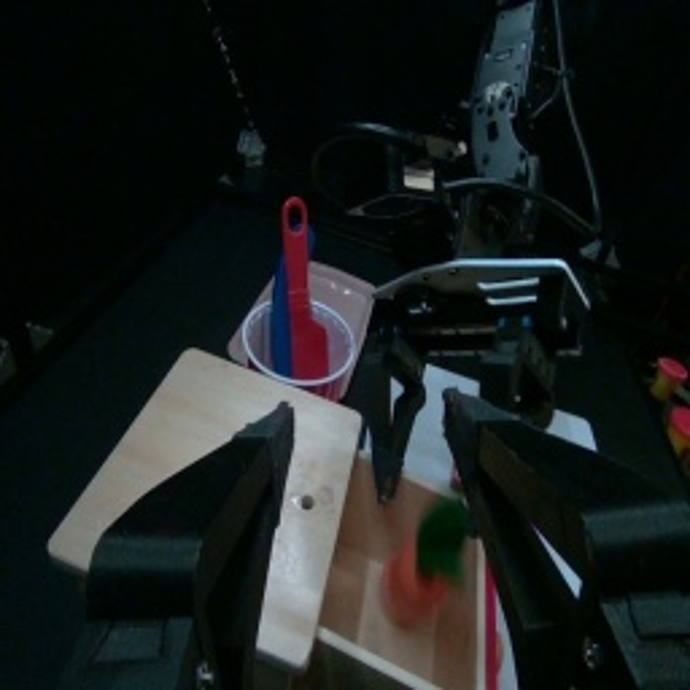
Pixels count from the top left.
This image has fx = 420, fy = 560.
Of pixel 47,109 and the wooden box located at 216,405, the more distant from the viewpoint is pixel 47,109.
In the comparison between pixel 570,392 and pixel 95,49, the closer to the camera is pixel 95,49.
Looking through the camera, pixel 241,281 is about 44.1 centimetres away.
In camera coordinates, pixel 71,529 has a depth of 18.8 centimetres.
Pixel 227,44 sits 52.1 centimetres from the camera.
Measured from the camera, pixel 338,284 is 46.8 centimetres away.
